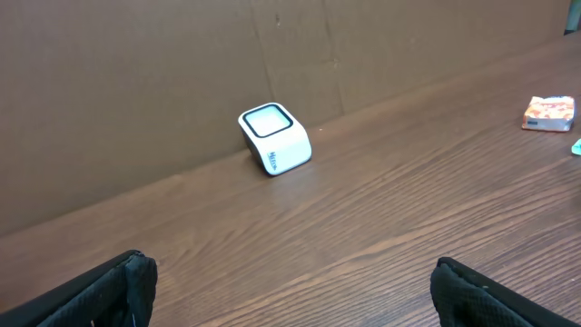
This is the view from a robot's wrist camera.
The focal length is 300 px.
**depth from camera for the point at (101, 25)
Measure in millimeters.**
483 millimeters

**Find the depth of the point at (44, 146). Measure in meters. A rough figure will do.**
0.53 meters

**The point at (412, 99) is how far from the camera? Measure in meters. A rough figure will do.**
0.65 meters

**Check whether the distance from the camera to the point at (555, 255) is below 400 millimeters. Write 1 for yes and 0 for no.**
1

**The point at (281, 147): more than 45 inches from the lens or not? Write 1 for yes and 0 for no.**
0

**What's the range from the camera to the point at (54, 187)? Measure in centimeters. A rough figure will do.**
56 centimeters

